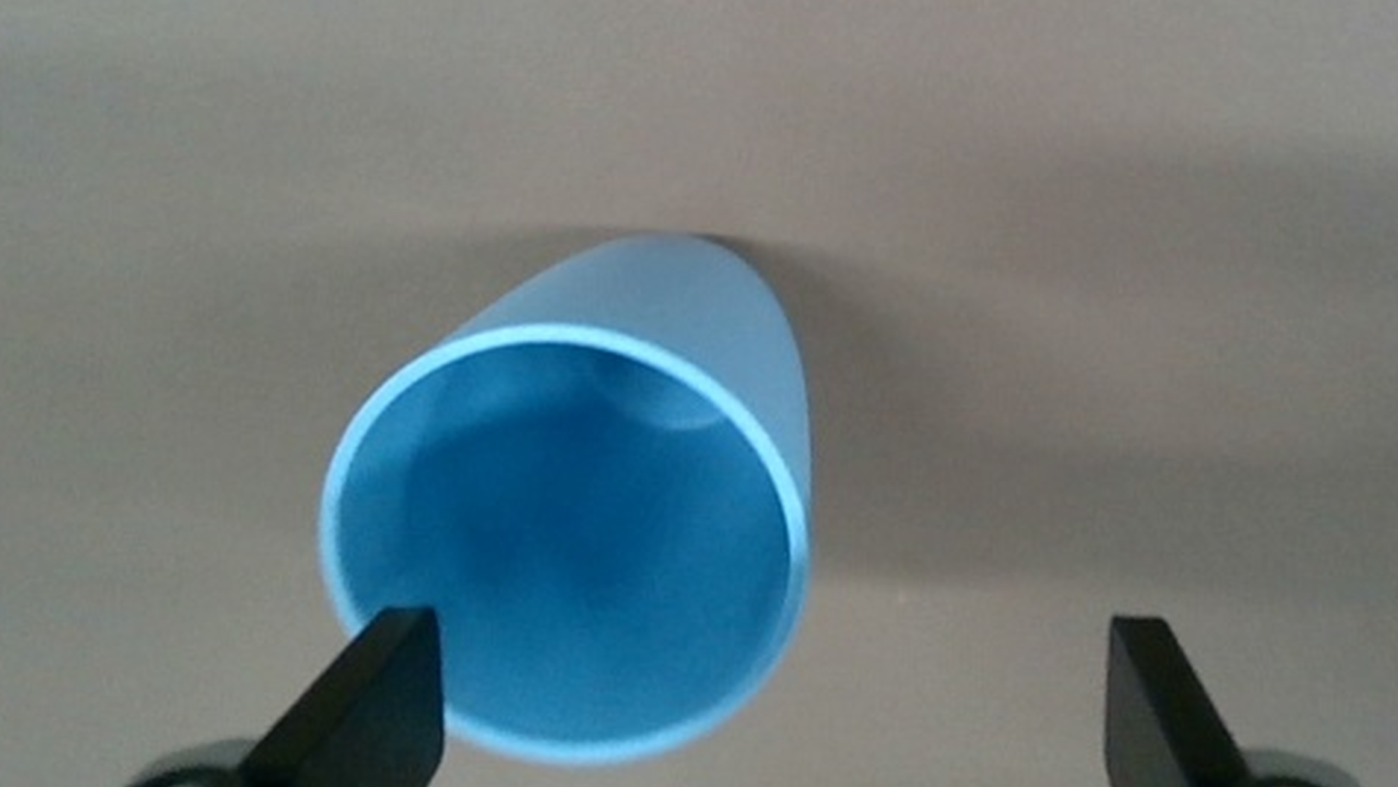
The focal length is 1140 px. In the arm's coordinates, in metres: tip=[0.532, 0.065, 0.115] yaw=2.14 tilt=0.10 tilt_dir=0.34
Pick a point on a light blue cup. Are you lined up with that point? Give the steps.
Light blue cup: pixel (580, 480)
Spot straight below the gripper: (793, 575)
Error right in the image: about -0.054 m
Error up in the image: about -0.018 m, after correcting for the viewing angle (in raw pixels, the point is above the landing spot)
Image right, in the arm's axes = (cos(yaw), sin(yaw)) = (cos(2.14), sin(2.14)) = (-0.539, 0.842)
Image up, in the arm's axes = (-sin(yaw), cos(yaw)) = (-0.842, -0.539)
Move = error right * image right + error up * image up = -0.054 * (-0.539, 0.842) + (-0.018) * (-0.842, -0.539) = (0.044, -0.036) m
Goal = tip + move = (0.532, 0.065) + (0.044, -0.036) = (0.576, 0.029) m
Length of the move = sqrt(0.044^2 + (-0.036)^2) = 0.057 m
Lined up (within 0.02 m)? 0.057 >= 0.02, so no
